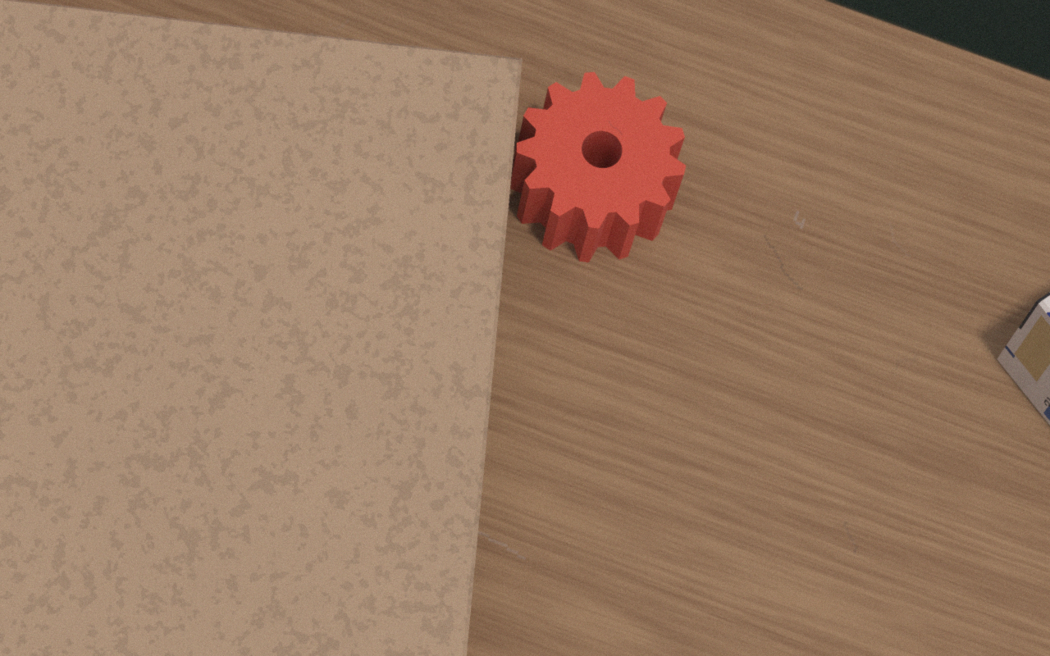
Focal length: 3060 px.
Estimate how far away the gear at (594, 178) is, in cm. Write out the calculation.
True size ≈ 3.6 cm
Opposite edges: (576, 252), (619, 81)
Size in the image = √((619 − 576)² + (252 − 81)²) = 176 px
Distance = focal length × true size ÷ size in the image = 3060 × 3.6 ÷ 176 = 62.6 cm
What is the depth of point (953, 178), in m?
0.645
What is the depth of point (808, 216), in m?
0.639
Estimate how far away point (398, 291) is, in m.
0.599
